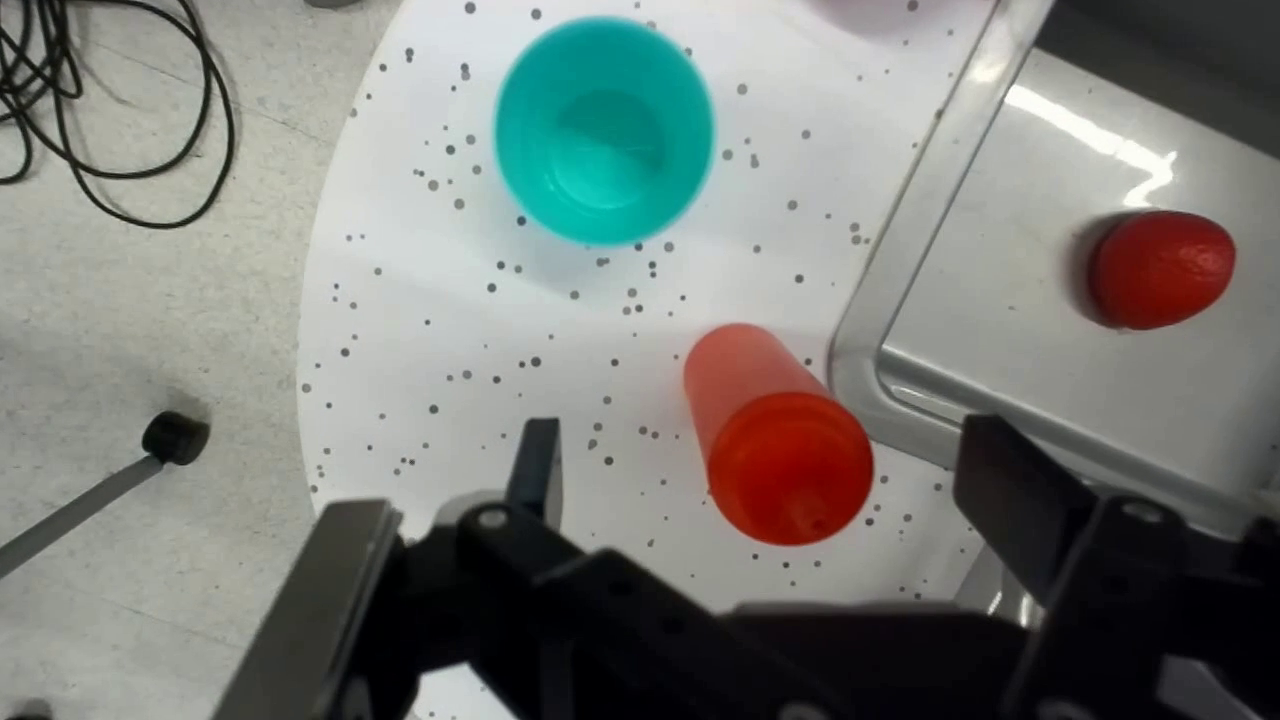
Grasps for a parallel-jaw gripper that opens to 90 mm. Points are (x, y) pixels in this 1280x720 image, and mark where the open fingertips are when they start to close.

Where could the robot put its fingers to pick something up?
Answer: [[1120, 352], [1162, 184]]

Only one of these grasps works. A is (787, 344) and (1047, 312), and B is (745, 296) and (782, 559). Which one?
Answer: B

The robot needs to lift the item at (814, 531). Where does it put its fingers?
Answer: [[661, 480], [884, 382]]

